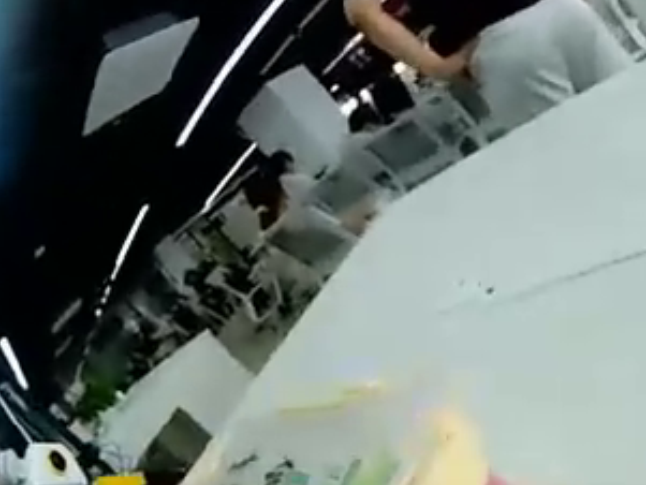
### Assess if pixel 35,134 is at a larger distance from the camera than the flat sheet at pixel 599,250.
yes

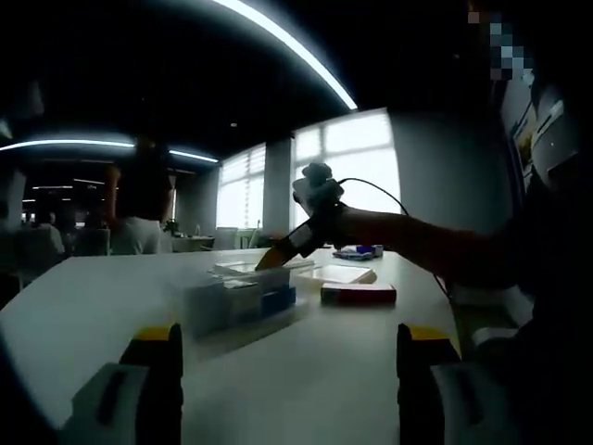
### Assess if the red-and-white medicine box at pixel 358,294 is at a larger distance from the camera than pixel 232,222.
no

